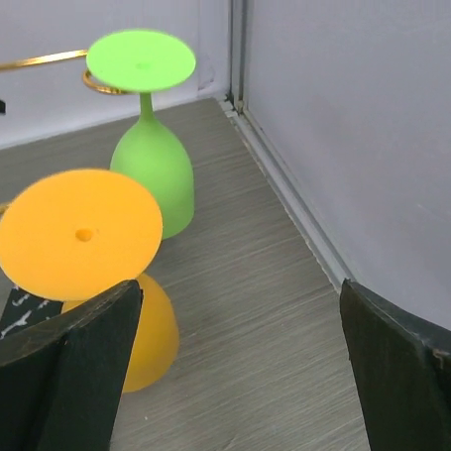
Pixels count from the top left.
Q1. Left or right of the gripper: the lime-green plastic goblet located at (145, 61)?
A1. left

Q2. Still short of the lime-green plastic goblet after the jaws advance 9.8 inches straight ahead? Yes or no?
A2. no

